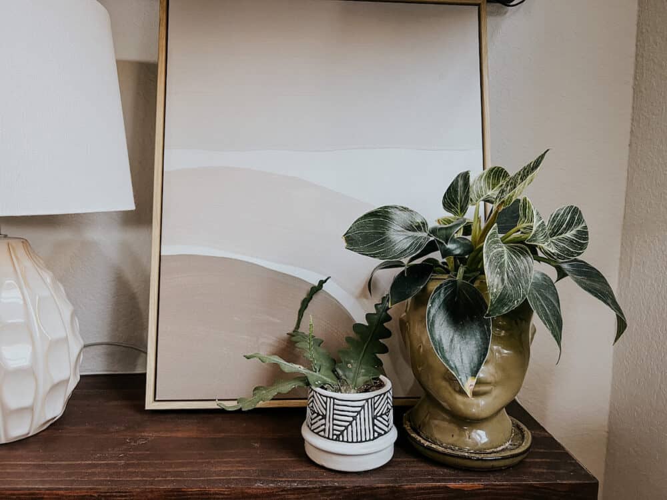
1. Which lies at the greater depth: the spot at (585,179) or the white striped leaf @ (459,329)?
spot at (585,179)
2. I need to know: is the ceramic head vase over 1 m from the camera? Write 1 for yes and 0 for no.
0
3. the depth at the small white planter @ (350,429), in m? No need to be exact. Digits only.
0.82
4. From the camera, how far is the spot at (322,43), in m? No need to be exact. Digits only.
1.03
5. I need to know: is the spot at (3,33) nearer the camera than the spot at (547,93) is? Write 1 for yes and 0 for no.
1
